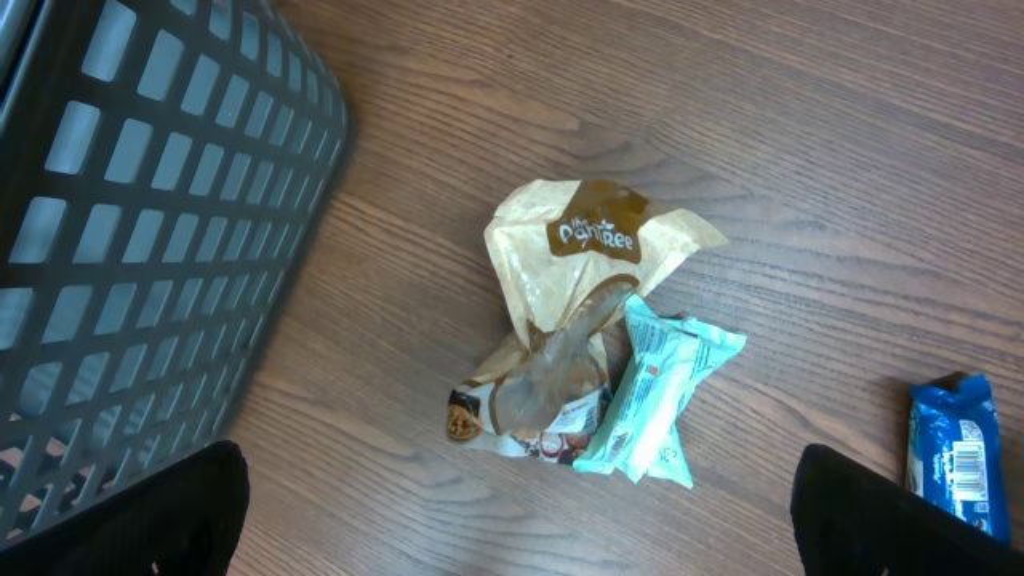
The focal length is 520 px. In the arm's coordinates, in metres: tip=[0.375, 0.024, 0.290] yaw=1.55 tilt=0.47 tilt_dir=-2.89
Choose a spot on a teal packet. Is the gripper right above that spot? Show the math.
Teal packet: pixel (680, 346)
Spot straight below the gripper: (561, 345)
Gap right in the image ≈ 0.075 m
Gap up in the image ≈ -0.003 m
Image right, in the arm's axes = (cos(yaw), sin(yaw)) = (cos(1.55), sin(1.55)) = (0.021, 1.000)
Image up, in the arm's axes = (-sin(yaw), cos(yaw)) = (-1.000, 0.021)
Move = gap right × image right + gap up × image up = 0.075 × (0.021, 1.000) + (-0.003) × (-1.000, 0.021) = (0.005, 0.075) m
Target = tip + move = (0.375, 0.024) + (0.005, 0.075) = (0.380, 0.099) m
Length of the move = √(0.005² + 0.075²) = 0.075 m
Lined up (within 0.02 m)? 0.075 ≥ 0.02, so no
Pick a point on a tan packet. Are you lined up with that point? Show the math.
Tan packet: pixel (588, 245)
Spot straight below the gripper: (561, 345)
Gap right in the image ≈ 0.015 m
Gap up in the image ≈ 0.059 m
Image right, in the arm's axes = (cos(yaw), sin(yaw)) = (cos(1.55), sin(1.55)) = (0.021, 1.000)
Image up, in the arm's axes = (-sin(yaw), cos(yaw)) = (-1.000, 0.021)
Move = gap right × image right + gap up × image up = 0.015 × (0.021, 1.000) + 0.059 × (-1.000, 0.021) = (-0.059, 0.016) m
Target = tip + move = (0.375, 0.024) + (-0.059, 0.016) = (0.316, 0.040) m
Length of the move = √((-0.059)² + 0.016²) = 0.061 m
Lined up (within 0.02 m)? 0.061 ≥ 0.02, so no
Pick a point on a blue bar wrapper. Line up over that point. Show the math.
Blue bar wrapper: pixel (954, 469)
Spot straight below the gripper: (561, 345)
Gap right in the image ≈ 0.244 m
Gap up in the image ≈ -0.078 m
Image right, in the arm's axes = (cos(yaw), sin(yaw)) = (cos(1.55), sin(1.55)) = (0.021, 1.000)
Image up, in the arm's axes = (-sin(yaw), cos(yaw)) = (-1.000, 0.021)
Move = gap right × image right + gap up × image up = 0.244 × (0.021, 1.000) + (-0.078) × (-1.000, 0.021) = (0.083, 0.242) m
Target = tip + move = (0.375, 0.024) + (0.083, 0.242) = (0.458, 0.266) m
Length of the move = √(0.083² + 0.242²) = 0.256 m
Lined up already (within 0.02 m)? 0.256 ≥ 0.02, so no
